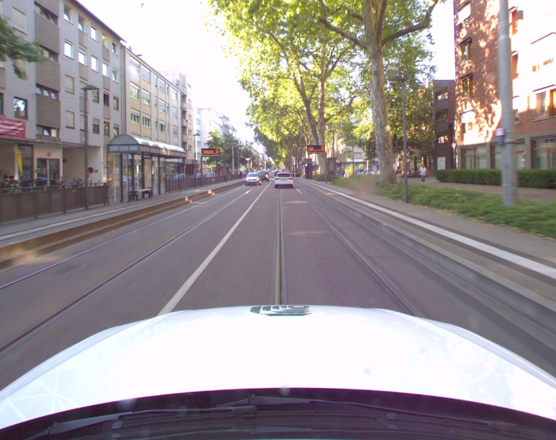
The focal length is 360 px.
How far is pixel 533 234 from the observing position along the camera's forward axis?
21.8ft

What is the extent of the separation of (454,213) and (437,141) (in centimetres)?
4910

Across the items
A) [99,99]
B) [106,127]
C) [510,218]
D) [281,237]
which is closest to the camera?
[510,218]

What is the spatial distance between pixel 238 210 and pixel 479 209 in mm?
8556

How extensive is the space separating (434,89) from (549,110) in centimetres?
3053

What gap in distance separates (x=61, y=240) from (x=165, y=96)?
46.9 meters

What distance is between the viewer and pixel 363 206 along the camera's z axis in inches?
460

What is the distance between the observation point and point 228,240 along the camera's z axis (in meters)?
8.14

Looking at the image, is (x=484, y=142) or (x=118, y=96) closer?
(x=484, y=142)

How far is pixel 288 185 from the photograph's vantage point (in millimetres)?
31995

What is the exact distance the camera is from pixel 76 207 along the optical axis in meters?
12.9

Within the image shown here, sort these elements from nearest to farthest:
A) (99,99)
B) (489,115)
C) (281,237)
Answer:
(281,237), (489,115), (99,99)

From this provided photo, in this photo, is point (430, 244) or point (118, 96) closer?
point (430, 244)

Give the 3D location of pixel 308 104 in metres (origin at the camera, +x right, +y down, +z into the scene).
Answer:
(3.49, -13.42, 40.91)

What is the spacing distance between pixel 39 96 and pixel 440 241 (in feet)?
89.2

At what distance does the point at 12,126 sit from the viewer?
19.7 metres

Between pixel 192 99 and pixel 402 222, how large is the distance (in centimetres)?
6387

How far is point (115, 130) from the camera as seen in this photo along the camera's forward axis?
36303 mm

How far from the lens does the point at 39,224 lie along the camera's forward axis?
30.5ft

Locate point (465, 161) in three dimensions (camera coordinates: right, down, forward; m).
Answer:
(16.67, -5.25, 32.04)

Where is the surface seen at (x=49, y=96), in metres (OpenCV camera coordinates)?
(-16.46, -8.74, 24.84)

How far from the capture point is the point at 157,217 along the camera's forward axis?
41.7 feet

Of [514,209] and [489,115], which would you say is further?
[489,115]
